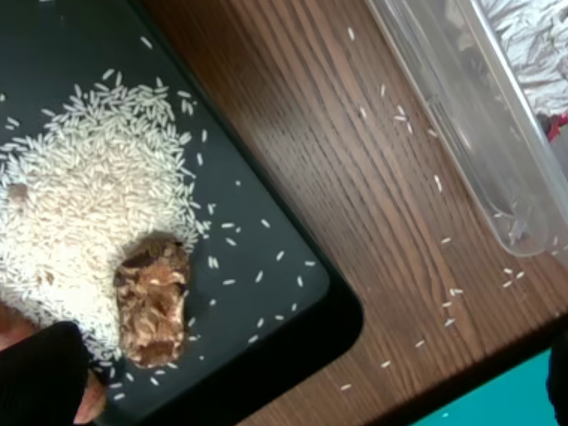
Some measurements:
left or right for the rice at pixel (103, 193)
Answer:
Aligning the TCP with the rice at pixel (103, 193) requires a shift to the left.
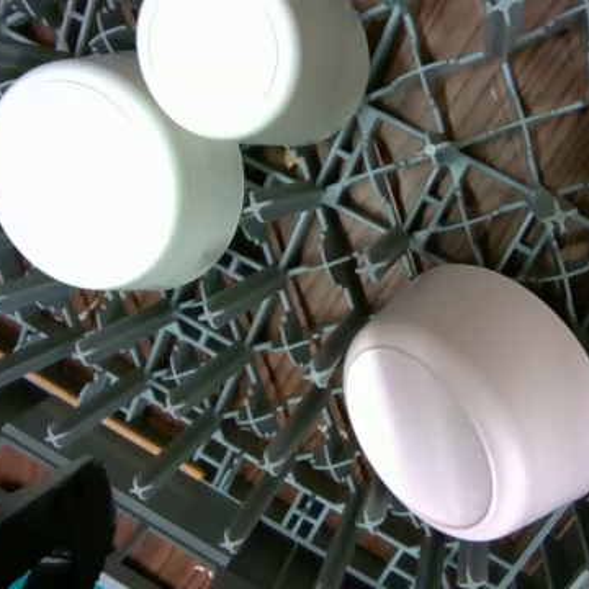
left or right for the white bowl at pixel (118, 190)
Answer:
Aligning the TCP with the white bowl at pixel (118, 190) requires a shift to the left.
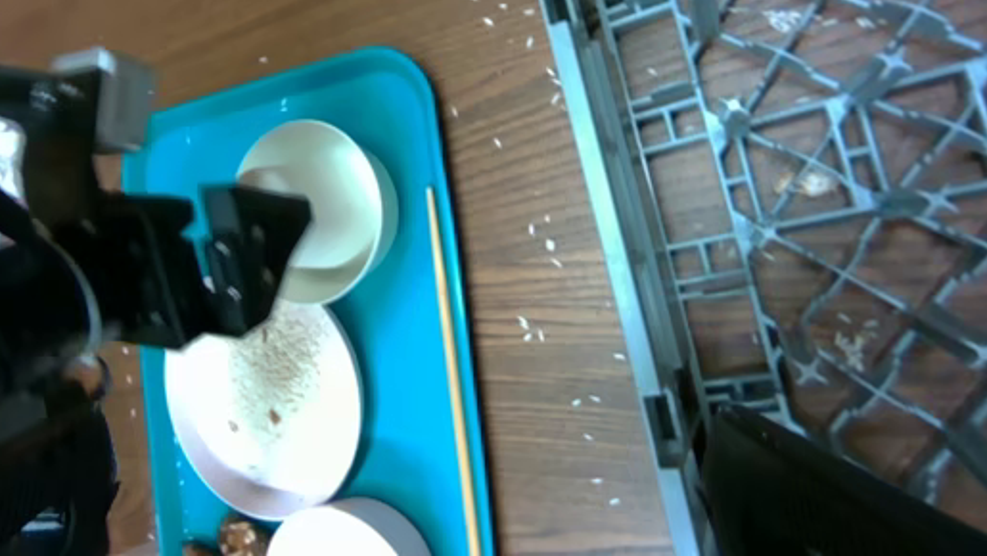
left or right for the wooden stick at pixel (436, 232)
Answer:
Aligning the TCP with the wooden stick at pixel (436, 232) requires a shift to the right.
